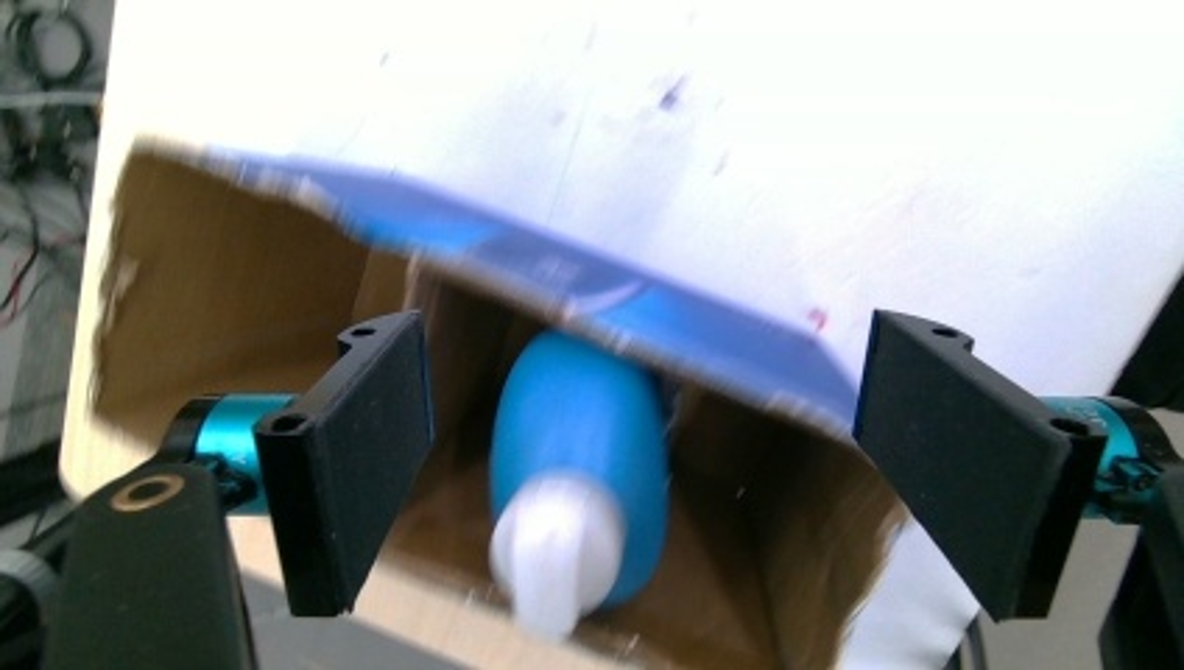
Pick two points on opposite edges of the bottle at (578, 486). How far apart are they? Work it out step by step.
Real size ≈ 5.1 cm
Edge pixels: (491, 484), (664, 488)
Apparent size = sqrt((664 - 491)^2 + (488 - 484)^2) = 173 px
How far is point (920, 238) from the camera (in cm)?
30.2
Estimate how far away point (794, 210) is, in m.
0.31
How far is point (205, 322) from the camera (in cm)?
23.7
